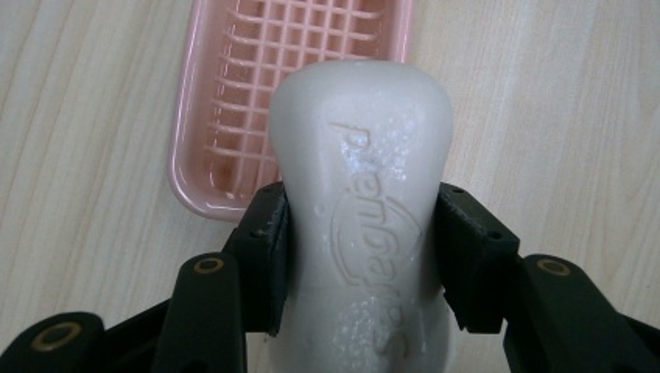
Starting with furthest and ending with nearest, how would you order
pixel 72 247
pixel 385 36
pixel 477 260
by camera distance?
pixel 72 247 > pixel 385 36 > pixel 477 260

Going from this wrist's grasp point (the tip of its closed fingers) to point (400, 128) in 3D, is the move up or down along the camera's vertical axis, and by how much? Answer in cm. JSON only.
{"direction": "up", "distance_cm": 2.1}

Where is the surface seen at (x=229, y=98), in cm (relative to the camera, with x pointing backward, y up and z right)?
(-14.6, 3.8, -4.3)

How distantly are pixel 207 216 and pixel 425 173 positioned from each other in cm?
8.5

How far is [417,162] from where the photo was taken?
8.0 cm

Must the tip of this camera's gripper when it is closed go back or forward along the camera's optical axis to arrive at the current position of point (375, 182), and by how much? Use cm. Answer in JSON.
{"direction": "back", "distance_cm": 3.5}

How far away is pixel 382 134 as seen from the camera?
78 mm

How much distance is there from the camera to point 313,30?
15.4 cm

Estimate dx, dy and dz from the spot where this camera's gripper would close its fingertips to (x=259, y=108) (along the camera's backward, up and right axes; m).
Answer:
(-0.032, 0.041, -0.040)

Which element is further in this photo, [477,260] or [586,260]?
[586,260]

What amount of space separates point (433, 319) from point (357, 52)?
121 millimetres

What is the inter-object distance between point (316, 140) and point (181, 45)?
119mm

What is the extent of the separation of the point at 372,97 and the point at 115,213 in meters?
0.138

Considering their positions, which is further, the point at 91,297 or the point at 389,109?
the point at 91,297

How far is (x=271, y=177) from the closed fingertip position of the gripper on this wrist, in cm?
4.8

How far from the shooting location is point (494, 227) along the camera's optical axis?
73 mm

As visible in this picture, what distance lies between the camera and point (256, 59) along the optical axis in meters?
0.151

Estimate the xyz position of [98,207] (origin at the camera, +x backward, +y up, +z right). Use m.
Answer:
(-0.156, -0.010, -0.108)

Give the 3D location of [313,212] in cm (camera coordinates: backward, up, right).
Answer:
(-7.9, -0.6, -0.4)

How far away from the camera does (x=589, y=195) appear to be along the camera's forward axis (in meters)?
0.164

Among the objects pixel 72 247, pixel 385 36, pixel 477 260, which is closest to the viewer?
pixel 477 260

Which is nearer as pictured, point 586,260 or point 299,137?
point 299,137

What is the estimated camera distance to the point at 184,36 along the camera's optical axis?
0.520 feet

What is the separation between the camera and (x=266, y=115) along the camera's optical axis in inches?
5.71

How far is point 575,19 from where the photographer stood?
0.165m

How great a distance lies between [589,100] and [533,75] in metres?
0.031

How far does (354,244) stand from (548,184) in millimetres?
134
